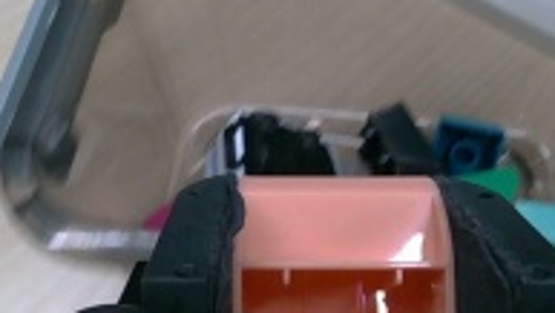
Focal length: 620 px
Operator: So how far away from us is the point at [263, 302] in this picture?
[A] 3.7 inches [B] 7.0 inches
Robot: A
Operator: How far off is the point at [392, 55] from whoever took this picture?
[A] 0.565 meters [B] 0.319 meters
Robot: B
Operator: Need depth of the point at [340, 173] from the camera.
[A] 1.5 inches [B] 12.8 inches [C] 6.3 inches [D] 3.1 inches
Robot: B
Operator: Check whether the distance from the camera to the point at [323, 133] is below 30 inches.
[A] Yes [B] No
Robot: A
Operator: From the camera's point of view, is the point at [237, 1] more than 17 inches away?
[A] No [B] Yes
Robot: A
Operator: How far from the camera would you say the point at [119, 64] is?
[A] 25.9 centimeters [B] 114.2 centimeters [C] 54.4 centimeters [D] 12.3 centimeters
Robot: A
